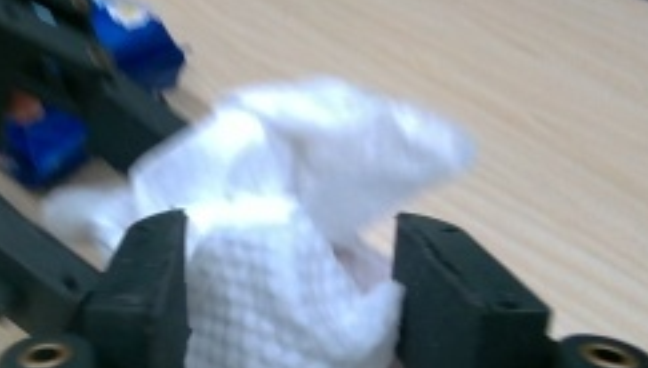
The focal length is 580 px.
> What's the camera-distance offset of point [598, 9] beyond point [276, 356] in inches?
14.1 in
> What's the camera-distance offset of point [481, 121] beyond point [22, 49] in inches?
8.6 in
> What's the camera-distance offset of point [422, 44] beyond the wipe at [289, 286] in inches?
12.6 in
> From the viewpoint of this shot, is point [460, 254] under 7 in away? True or false?
true
> Is point [404, 294] more than 6 in from where the picture was taken? True or false?
false
> I'm wondering how far the wipe at [289, 286] is from point [276, 356]. (in inches)
0.5 in
